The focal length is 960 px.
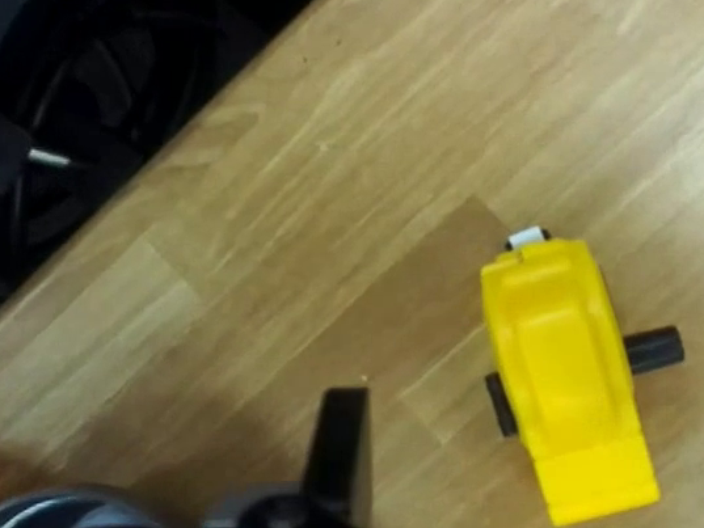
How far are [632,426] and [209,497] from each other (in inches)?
4.90

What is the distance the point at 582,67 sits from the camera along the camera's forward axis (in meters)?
0.252

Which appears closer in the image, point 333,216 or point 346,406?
point 346,406

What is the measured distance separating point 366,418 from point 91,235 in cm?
15.8

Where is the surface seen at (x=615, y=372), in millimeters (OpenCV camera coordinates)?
(58, 24, 207)

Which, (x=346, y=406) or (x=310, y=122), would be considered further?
(x=310, y=122)

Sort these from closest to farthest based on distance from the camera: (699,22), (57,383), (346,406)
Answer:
(346,406), (699,22), (57,383)

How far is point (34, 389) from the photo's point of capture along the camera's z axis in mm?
282

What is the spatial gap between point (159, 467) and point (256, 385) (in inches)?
1.44

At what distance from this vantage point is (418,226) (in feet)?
0.857

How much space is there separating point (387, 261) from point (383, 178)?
22 millimetres

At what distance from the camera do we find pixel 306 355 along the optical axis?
268mm

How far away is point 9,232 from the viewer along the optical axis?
13.04 inches

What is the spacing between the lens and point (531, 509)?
10.11 inches

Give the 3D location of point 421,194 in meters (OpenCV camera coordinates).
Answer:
(0.019, -0.019, 0.261)

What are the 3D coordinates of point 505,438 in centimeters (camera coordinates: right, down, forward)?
(4.2, 4.8, 25.8)

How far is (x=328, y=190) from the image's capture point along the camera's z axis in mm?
266

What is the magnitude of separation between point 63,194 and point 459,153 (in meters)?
0.139

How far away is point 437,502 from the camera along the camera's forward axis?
261 mm

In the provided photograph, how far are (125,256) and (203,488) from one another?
0.225 ft

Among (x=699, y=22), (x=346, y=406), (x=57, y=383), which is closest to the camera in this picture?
(x=346, y=406)

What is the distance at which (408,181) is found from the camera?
26.1cm
